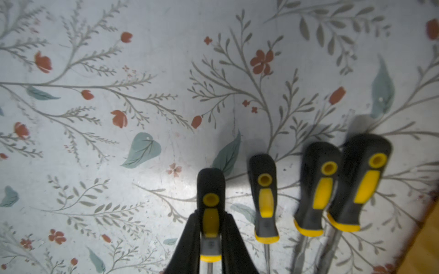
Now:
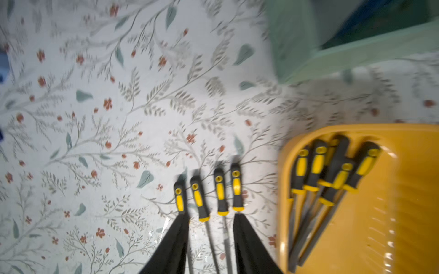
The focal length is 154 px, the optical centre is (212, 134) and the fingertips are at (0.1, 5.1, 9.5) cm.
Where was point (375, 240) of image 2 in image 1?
out of view
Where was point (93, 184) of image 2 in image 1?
[25, 153]
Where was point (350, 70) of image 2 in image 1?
out of view
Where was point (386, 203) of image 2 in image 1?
out of view
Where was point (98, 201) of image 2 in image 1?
[42, 186]
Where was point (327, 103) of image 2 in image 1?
out of view
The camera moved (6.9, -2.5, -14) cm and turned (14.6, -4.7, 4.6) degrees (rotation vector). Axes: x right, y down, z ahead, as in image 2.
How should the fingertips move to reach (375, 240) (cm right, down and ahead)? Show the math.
Match in image 1: out of view, so can't triangulate
Estimated depth: about 20.2 cm
Right of the camera: about 21.5 cm
Down from the camera: about 13.1 cm
From the fingertips = (right, down, depth) - fingertips = (21.5, 13.1, 20.2) - (0.1, 5.1, 9.5) = (21.4, 8.0, 10.7) cm
Between the fingers? no
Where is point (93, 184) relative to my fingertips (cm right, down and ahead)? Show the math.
Match in image 1: (25, 153)
Lens distortion: small
With the camera's turn undone = (25, 153) rotated by (-14.6, 4.7, -4.6) degrees = (45, 206)
Parallax in x = 45 - 93 = -48 px
Pixels from centre = 45 - 212 = -167 px
Depth = (focal length * move right - pixels from centre * move ahead) / parallax = (154 * 6.9 - (-167) * (-14)) / (-48) = (1062.6 - 2338) / (-48) = -1275.4 / (-48) = 26.6 cm
Right of the camera: about -20.6 cm
Down from the camera: about 8.2 cm
From the fingertips = (right, down, depth) - fingertips = (-20.6, 8.2, 26.6) - (0.1, 5.1, 9.5) = (-20.7, 3.1, 17.1) cm
Between the fingers? no
